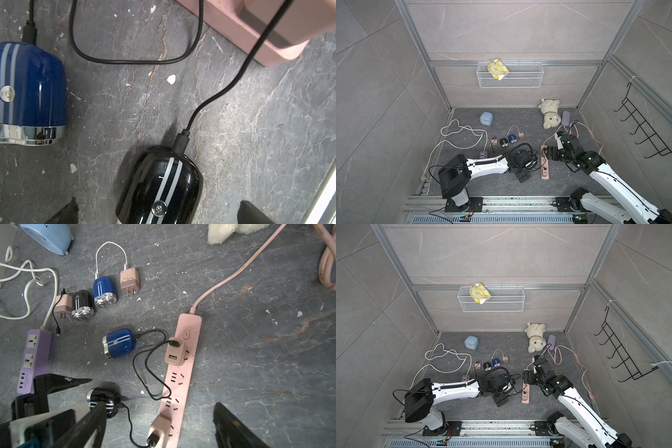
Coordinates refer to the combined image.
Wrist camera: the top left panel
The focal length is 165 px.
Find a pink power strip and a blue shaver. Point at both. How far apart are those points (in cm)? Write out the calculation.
Pink power strip: pixel (241, 27), depth ≈ 10.9 cm
Blue shaver: pixel (22, 92), depth ≈ 10.9 cm
Gap in the image plane ≈ 15.1 cm
Depth gap = 10.9 − 10.9 = 0.0 cm
Total distance = √(gap in the image plane² + depth gap²) = √(15.1² + 0.0²) = 15.1 cm
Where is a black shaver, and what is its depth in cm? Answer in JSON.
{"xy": [158, 205], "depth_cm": 11.0}
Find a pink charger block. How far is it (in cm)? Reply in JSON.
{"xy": [305, 2], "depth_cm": 7.1}
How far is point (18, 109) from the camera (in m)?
0.109
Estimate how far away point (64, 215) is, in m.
0.085
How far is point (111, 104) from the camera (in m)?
0.139
